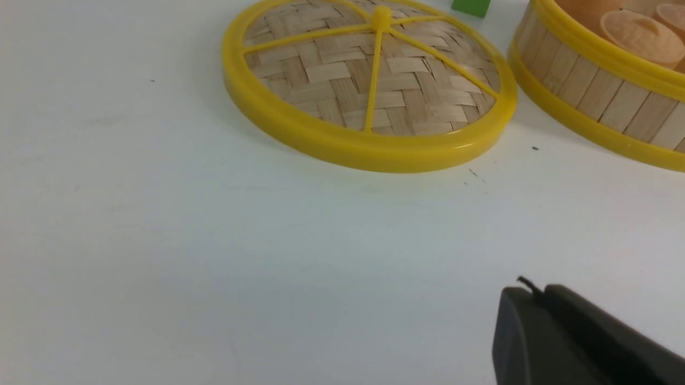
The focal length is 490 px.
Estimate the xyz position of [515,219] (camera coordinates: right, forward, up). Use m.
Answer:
(0.106, 0.300, -0.016)

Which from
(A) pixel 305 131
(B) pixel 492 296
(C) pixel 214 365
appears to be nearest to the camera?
(C) pixel 214 365

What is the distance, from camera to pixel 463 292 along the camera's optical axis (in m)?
0.255

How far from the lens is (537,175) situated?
0.333 meters

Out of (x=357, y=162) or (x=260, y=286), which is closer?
(x=260, y=286)

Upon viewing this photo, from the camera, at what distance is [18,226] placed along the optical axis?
24.5 centimetres

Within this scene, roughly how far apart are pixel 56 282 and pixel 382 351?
0.152 m

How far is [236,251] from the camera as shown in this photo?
0.827ft

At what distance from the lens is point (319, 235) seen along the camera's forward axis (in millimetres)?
268

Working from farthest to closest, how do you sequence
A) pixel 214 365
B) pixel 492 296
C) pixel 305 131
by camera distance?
pixel 305 131, pixel 492 296, pixel 214 365

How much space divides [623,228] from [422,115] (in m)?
0.144

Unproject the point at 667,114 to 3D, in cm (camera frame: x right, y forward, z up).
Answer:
(22.2, 33.7, 5.3)

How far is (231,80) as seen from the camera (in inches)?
12.91

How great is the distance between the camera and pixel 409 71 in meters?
0.337

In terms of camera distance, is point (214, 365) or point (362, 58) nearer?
point (214, 365)

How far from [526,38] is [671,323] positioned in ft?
0.814

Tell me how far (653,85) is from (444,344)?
23.7cm

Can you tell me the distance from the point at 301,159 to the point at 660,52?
0.879ft

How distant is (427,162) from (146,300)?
0.181 m

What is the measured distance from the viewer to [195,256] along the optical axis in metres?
0.246

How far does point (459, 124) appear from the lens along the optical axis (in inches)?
12.80

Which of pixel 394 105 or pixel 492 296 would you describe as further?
pixel 394 105

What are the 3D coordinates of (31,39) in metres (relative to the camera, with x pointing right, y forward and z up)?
(-0.228, 0.363, 0.113)
